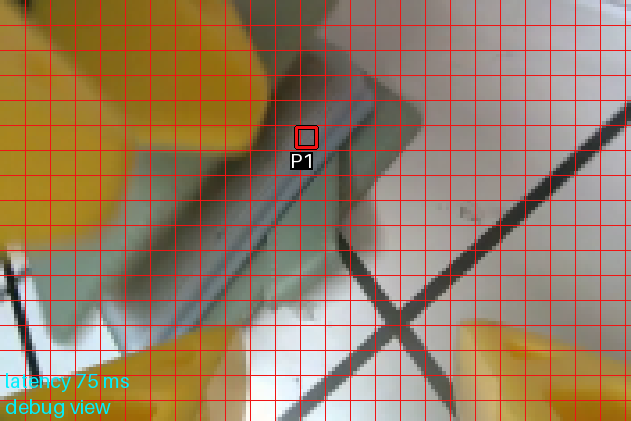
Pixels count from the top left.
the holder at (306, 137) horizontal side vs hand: Left
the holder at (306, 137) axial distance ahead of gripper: 78 mm
